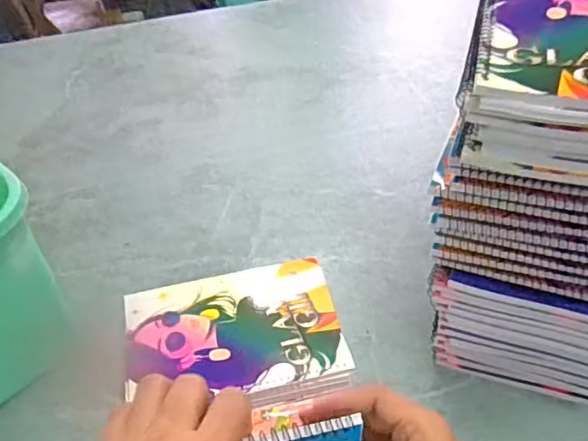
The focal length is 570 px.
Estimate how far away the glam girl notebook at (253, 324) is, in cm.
52.9
